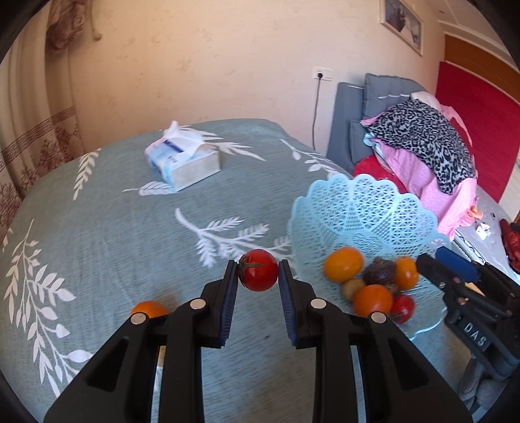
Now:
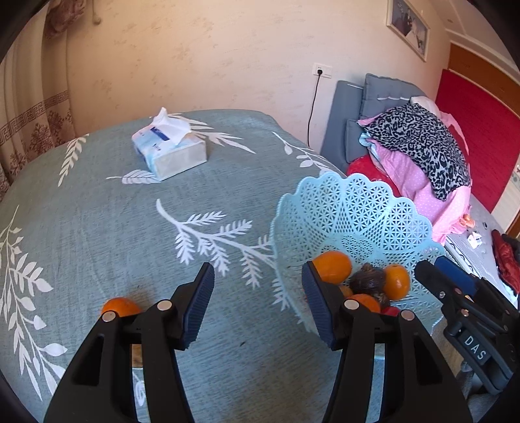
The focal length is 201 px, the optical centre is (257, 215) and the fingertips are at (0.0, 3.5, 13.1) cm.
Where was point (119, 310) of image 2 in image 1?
[149, 312]
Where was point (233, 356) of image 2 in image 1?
[258, 350]
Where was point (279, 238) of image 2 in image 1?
[295, 239]
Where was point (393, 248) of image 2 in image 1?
[401, 242]
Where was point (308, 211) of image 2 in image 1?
[320, 212]
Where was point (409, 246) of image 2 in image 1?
[416, 239]
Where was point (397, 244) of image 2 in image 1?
[405, 238]
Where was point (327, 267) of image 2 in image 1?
[340, 262]
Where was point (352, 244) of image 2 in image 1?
[362, 241]
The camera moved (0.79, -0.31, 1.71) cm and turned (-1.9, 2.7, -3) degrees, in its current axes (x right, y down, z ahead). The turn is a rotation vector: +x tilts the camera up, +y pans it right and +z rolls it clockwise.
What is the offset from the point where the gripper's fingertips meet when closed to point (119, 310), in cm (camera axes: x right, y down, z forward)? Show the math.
In image 1: (149, 312)
Lens distortion: too large to triangulate
Depth by eye ≈ 12.0 cm
Right of the camera ≈ -11.2 cm
Down from the camera ≈ 7.7 cm
From the fingertips = (right, down, depth) - fingertips = (-11.2, 7.7, 12.0) - (0.0, 3.5, 13.1) = (-11.2, 4.2, -1.1) cm
Would the fingertips close on that exact spot? no
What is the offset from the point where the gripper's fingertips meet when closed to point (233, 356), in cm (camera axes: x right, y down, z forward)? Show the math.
In image 1: (258, 350)
Lens distortion: too large to triangulate
Depth by eye ≈ 13.5 cm
Right of the camera ≈ -2.0 cm
Down from the camera ≈ 11.7 cm
From the fingertips = (right, down, depth) - fingertips = (-2.0, 11.7, 13.5) - (0.0, 3.5, 13.1) = (-2.0, 8.2, 0.4) cm
Would the fingertips close on that exact spot? no
